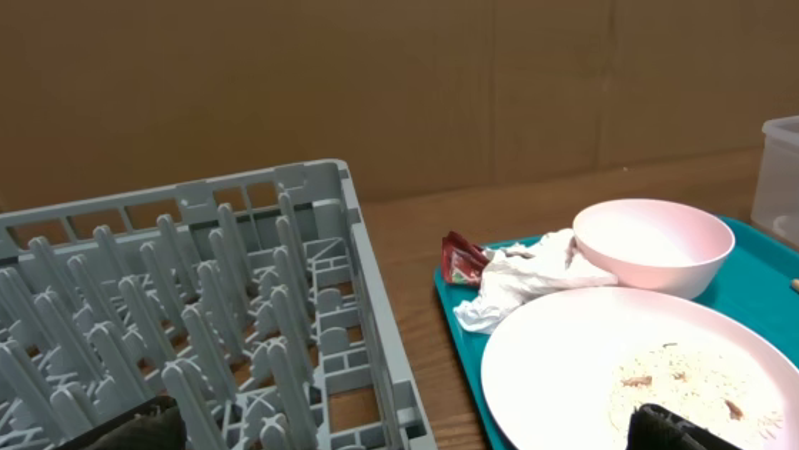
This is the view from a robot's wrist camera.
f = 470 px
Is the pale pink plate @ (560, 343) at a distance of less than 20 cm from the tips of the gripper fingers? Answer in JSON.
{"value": false}
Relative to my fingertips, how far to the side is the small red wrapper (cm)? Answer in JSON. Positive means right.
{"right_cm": 5.1}
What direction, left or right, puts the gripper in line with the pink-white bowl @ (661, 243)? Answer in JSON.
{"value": "right"}
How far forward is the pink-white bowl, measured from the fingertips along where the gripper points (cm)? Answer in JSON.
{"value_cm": 30.4}
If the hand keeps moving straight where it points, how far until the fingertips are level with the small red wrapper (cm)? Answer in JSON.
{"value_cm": 29.4}
